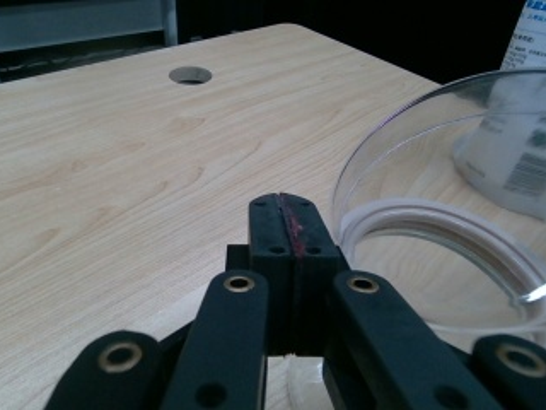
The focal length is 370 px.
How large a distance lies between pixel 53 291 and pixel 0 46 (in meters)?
1.482

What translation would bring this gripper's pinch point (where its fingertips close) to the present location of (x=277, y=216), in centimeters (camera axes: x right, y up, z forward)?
(0.1, 0.5, -1.7)

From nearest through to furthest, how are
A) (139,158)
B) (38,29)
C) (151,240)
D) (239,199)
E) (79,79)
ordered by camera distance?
(151,240) → (239,199) → (139,158) → (79,79) → (38,29)

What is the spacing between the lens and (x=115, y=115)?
341mm

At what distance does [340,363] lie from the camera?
72 millimetres

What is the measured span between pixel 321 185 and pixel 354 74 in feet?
0.766

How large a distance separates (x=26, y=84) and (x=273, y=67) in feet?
0.913

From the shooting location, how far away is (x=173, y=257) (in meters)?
0.231

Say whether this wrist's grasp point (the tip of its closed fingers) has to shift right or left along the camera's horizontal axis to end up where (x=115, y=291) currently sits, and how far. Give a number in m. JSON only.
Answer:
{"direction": "left", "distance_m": 0.092}

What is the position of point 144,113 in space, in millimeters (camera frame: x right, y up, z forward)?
(-125, 88, 349)

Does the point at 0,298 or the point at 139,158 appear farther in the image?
the point at 139,158

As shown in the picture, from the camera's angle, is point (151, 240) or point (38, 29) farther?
point (38, 29)

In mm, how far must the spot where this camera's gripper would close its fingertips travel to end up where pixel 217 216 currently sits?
154

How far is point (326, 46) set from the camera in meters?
0.532

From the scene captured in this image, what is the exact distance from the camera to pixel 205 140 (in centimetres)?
32.8

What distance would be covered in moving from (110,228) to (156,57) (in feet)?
0.943

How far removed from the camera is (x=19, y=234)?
227 millimetres

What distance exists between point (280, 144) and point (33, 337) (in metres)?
0.240

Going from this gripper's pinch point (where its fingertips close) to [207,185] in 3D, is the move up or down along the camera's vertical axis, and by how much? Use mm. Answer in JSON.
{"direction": "up", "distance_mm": 23}

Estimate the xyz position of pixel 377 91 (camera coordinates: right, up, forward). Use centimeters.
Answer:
(12.2, 13.3, 44.4)

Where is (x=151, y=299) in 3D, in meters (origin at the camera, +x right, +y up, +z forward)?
(-0.070, -0.054, 0.207)

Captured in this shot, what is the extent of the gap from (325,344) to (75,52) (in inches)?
67.09

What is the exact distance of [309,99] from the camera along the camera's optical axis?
1.340 feet

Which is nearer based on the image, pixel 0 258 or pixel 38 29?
pixel 0 258

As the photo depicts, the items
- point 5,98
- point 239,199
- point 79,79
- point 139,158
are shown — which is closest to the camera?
point 239,199

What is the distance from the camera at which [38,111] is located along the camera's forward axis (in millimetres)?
330

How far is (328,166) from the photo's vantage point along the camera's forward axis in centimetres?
32.2
